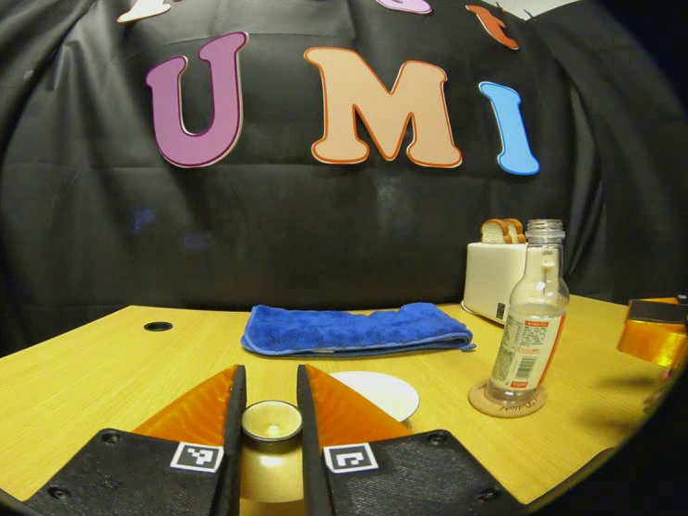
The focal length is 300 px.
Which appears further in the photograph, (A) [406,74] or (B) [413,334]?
(A) [406,74]

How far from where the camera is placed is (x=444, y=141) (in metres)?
0.590

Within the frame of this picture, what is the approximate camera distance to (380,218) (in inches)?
23.43

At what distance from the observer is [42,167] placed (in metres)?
0.356

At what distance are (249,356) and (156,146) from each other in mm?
520

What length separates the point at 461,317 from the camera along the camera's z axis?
562 millimetres

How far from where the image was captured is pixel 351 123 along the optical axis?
54.3 cm

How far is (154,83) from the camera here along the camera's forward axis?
45.4 cm

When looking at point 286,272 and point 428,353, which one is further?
point 286,272

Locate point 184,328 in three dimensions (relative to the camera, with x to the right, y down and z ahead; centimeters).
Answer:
(-27.5, 14.7, 45.2)

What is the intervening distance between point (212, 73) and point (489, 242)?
658 millimetres

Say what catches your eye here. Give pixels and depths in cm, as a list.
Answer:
- teacup lid (271, 420): 10.5 cm

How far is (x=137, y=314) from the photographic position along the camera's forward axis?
1.600 feet

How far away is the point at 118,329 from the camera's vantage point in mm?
391

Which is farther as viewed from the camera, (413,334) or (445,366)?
(413,334)

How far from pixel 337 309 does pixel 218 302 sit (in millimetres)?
255

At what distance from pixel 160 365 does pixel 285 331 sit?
0.175 metres

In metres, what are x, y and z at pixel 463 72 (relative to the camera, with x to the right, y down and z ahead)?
(0.348, -0.522, 0.579)
